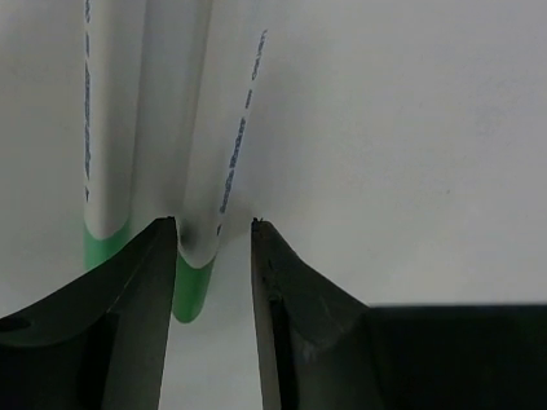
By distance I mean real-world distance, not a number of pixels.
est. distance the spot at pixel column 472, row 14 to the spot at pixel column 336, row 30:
1.2 in
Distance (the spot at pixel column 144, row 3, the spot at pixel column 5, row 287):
4.6 in
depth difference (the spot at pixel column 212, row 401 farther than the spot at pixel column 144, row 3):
4.8 in
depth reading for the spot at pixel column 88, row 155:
5.1 in
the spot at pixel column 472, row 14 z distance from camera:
4.6 in
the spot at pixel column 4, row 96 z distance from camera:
4.8 in
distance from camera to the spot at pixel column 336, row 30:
4.6 in
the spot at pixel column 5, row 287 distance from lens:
6.7 in
